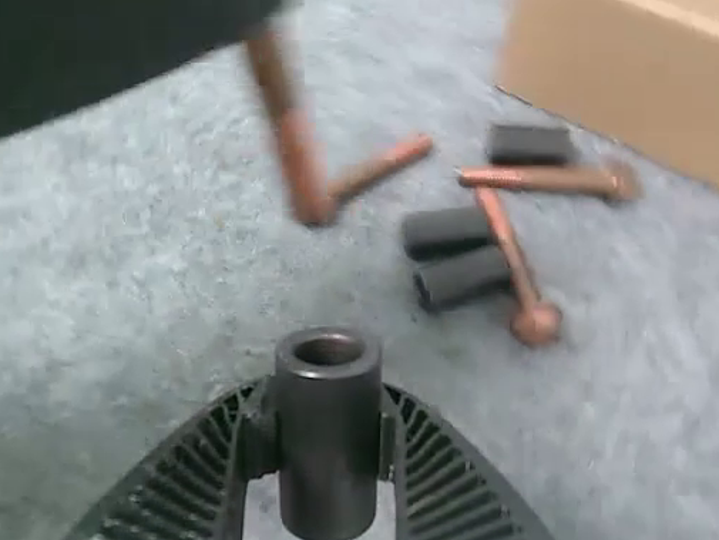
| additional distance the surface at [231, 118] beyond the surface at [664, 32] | 61 mm. |
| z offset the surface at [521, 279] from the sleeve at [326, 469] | 134 mm. |
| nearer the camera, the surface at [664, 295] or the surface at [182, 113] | The surface at [664, 295]. |
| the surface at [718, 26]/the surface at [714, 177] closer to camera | The surface at [718, 26]. |
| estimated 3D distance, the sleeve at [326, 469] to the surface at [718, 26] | 228 mm. |
